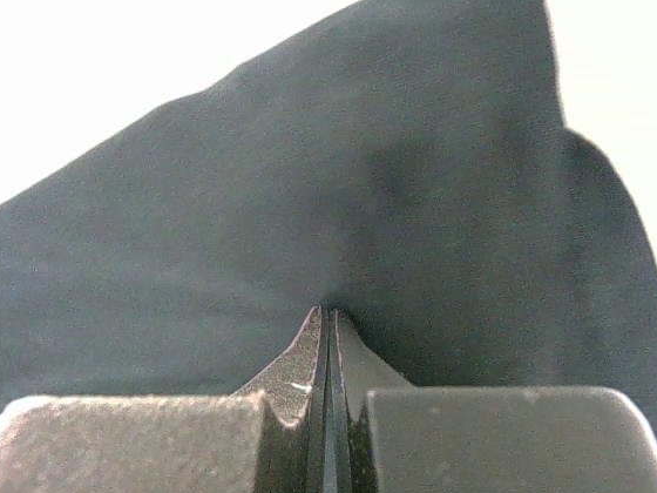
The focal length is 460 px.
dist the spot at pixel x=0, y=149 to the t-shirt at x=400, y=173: 20 cm
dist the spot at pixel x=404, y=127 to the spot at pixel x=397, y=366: 7 cm
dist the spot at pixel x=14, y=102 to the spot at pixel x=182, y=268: 12 cm
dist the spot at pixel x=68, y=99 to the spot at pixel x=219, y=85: 8 cm
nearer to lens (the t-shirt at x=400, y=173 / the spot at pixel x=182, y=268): the t-shirt at x=400, y=173
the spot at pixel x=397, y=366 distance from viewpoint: 15 cm
